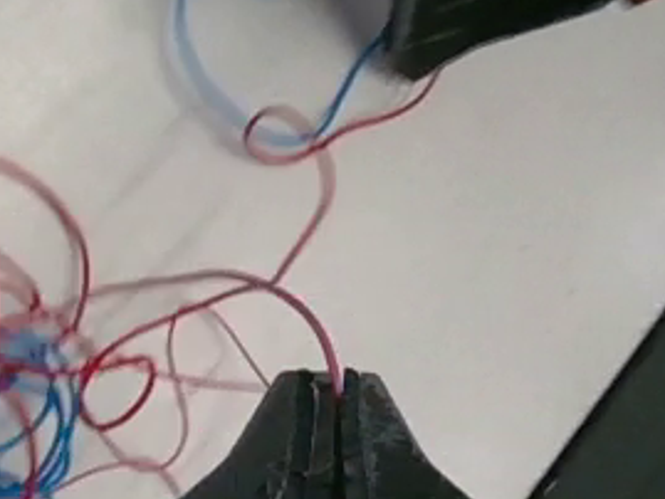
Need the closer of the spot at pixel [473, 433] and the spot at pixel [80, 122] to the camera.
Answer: the spot at pixel [80, 122]
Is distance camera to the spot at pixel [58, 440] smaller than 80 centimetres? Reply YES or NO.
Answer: YES
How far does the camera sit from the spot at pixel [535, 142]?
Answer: 40.6 centimetres
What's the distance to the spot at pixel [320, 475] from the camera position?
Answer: 10.2 centimetres
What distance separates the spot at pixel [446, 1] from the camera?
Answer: 32.8 centimetres
